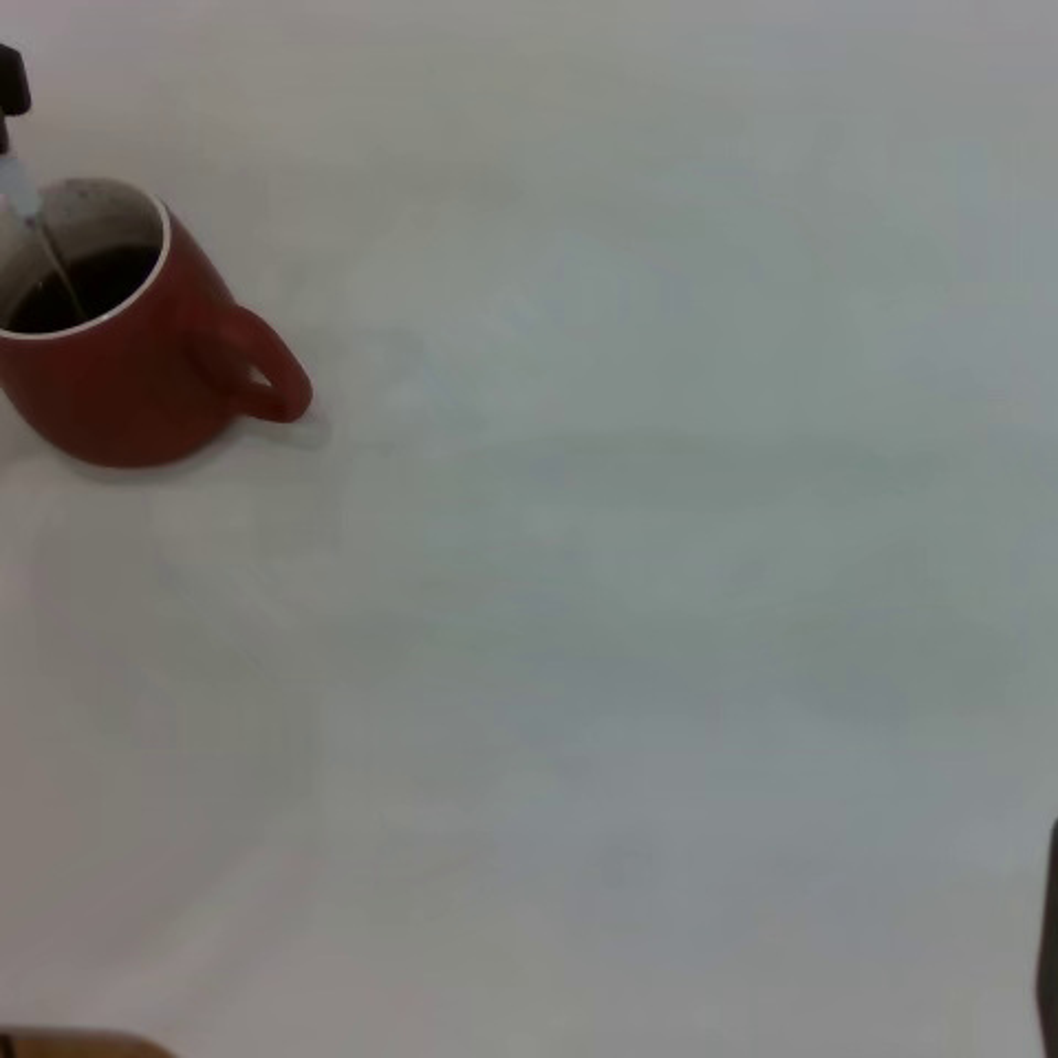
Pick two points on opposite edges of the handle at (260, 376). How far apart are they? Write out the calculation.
True span ≈ 6.2 cm
Opposite edges: (201, 307), (296, 419)
Span in the image = √((296 − 201)² + (419 − 307)²) = 147 px
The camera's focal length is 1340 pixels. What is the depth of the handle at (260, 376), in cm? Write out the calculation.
Distance from the camera = focal length × true span ÷ span in the image = 1340 × 6.2 ÷ 147 = 56.5 cm
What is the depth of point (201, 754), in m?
0.504
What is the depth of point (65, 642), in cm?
52.6
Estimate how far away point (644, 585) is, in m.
0.538
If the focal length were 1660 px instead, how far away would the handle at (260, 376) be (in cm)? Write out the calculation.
Distance from the camera = focal length × true span ÷ span in the image = 1660 × 6.2 ÷ 147 = 70.0 cm
